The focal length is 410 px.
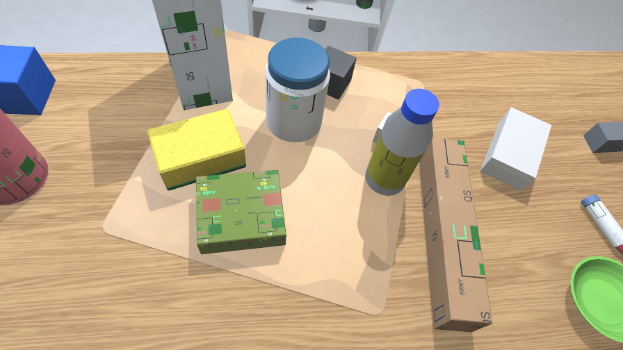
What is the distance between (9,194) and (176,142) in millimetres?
165

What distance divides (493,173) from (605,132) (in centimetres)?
15.6

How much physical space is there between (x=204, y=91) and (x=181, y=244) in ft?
0.588

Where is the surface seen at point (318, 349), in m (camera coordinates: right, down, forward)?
(0.006, 0.158, 0.368)

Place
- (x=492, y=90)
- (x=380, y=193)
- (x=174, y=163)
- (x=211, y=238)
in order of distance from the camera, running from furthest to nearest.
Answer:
(x=492, y=90) → (x=380, y=193) → (x=174, y=163) → (x=211, y=238)

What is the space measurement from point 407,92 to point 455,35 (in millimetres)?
1678

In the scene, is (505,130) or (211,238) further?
(505,130)

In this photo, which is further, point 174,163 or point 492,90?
point 492,90

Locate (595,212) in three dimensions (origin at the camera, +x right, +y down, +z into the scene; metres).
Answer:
(0.316, 0.041, 0.453)

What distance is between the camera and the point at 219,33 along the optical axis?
412mm

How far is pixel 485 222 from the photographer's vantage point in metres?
0.449

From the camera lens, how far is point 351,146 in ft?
1.588

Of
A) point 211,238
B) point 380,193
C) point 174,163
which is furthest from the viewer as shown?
point 380,193

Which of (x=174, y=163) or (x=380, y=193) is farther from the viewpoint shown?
(x=380, y=193)

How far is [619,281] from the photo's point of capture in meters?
0.419

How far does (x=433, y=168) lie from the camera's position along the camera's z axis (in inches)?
16.94

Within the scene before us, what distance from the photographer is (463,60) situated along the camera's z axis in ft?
1.899

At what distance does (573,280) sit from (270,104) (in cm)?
35.8

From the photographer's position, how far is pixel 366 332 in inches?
14.94

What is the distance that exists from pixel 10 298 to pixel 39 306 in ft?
0.092

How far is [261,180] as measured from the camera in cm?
41.8

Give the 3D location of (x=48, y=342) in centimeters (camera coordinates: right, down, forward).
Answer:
(-22.8, 14.5, 35.2)

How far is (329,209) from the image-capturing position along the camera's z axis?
0.440 m
